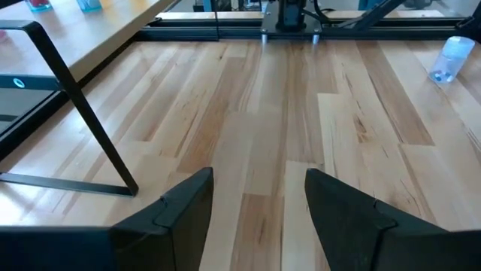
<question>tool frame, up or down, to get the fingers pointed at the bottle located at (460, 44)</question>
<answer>up</answer>
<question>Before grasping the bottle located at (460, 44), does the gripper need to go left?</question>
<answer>no</answer>
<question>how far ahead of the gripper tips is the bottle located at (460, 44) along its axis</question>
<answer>0.270 metres</answer>
